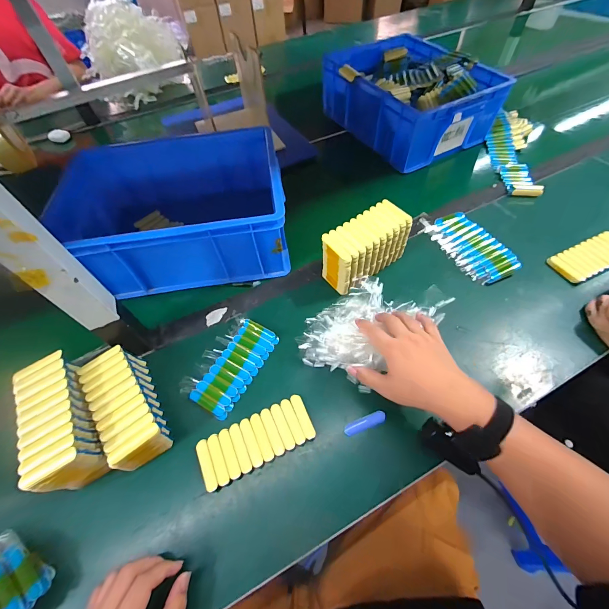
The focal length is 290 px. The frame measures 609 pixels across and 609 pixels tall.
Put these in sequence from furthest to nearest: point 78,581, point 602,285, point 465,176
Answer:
point 465,176, point 602,285, point 78,581

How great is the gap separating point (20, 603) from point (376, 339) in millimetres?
483

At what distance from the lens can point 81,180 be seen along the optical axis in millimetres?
577

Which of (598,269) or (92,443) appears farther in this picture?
(598,269)

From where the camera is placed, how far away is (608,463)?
0.56m

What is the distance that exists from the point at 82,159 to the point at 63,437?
52.5cm

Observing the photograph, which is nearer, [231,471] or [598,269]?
[231,471]

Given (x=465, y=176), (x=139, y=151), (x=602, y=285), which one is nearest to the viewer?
(x=602, y=285)

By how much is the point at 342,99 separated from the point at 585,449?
1016mm

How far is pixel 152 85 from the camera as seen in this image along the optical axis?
1.08 m

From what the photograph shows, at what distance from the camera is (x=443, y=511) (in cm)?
50.5

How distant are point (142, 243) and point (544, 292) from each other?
69.6cm

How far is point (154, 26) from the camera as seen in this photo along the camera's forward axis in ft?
3.44

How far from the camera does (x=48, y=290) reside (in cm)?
33.9

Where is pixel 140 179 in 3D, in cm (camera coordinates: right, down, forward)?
(-36.8, -28.1, 66.2)

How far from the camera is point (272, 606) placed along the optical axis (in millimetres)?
450

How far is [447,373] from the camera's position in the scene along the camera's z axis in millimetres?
349

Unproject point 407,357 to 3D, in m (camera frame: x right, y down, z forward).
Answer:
(0.125, 0.064, 0.359)

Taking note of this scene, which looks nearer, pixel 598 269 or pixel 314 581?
pixel 314 581

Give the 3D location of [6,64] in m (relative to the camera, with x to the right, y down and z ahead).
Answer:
(-1.062, -0.854, 1.051)

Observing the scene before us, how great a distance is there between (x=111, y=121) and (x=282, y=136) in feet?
2.13

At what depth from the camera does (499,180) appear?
716mm

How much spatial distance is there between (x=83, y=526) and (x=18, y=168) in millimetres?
774
